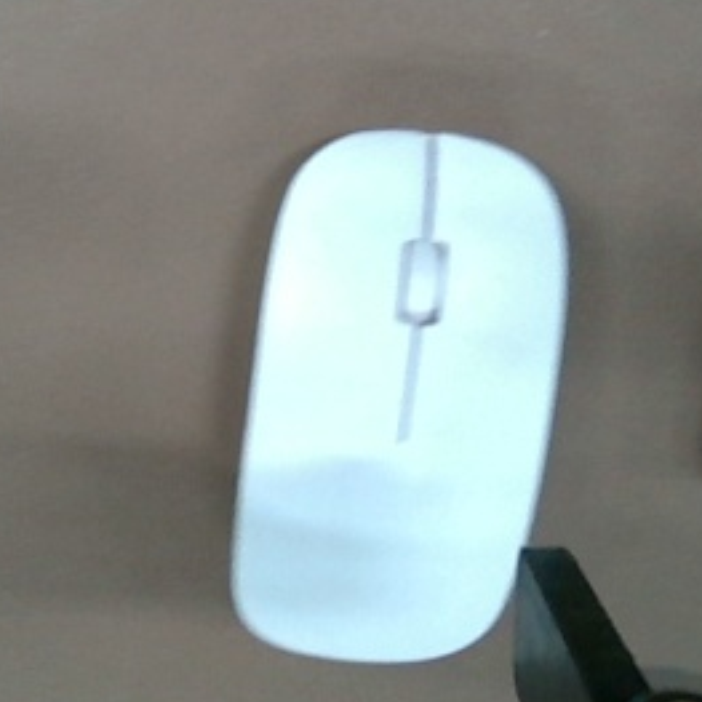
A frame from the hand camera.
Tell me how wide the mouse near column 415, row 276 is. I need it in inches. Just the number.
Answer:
2.2
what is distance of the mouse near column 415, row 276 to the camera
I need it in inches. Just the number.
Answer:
7.4
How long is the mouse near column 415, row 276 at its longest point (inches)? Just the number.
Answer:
4.1
